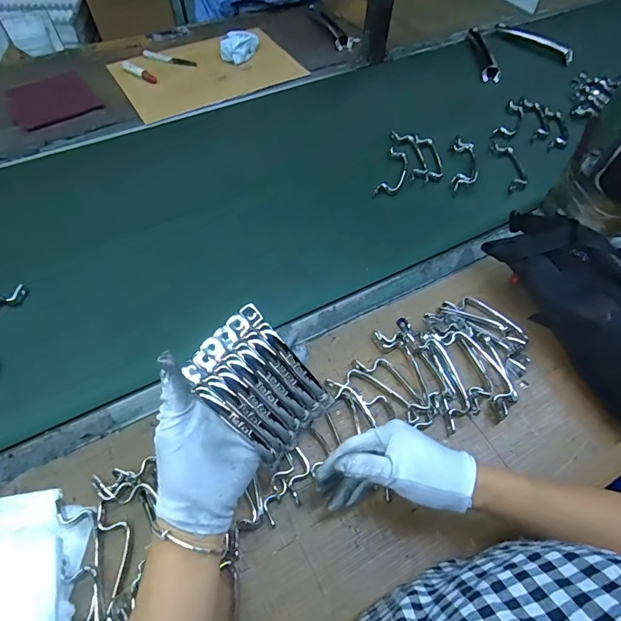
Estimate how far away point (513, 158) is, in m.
0.729
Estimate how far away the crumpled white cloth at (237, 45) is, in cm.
90.9
